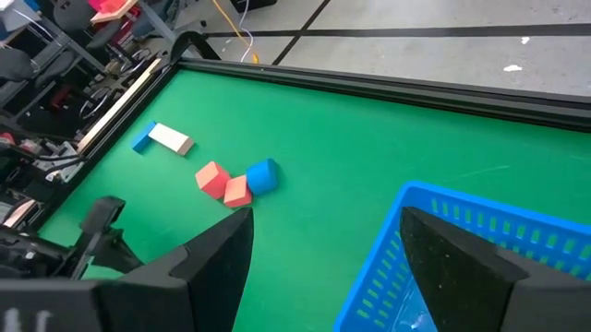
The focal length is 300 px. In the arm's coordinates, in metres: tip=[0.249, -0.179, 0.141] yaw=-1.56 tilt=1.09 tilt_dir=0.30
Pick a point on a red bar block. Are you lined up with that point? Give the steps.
Red bar block: pixel (212, 176)
Where the gripper would land if it went straight down: (410, 306)
Gap right in the image ≈ -0.185 m
Gap up in the image ≈ 0.155 m
Image right, in the arm's axes = (cos(yaw), sin(yaw)) = (cos(-1.56), sin(-1.56)) = (0.011, -1.000)
Image up, in the arm's axes = (-sin(yaw), cos(yaw)) = (1.000, 0.011)
Move = gap right × image right + gap up × image up = -0.185 × (0.011, -1.000) + 0.155 × (1.000, 0.011) = (0.153, 0.187) m
Target = tip + move = (0.249, -0.179) + (0.153, 0.187) = (0.402, 0.008) m
Distance to move = √(0.153² + 0.187²) = 0.242 m
Lined up (within 0.02 m)? 0.242 ≥ 0.02, so no
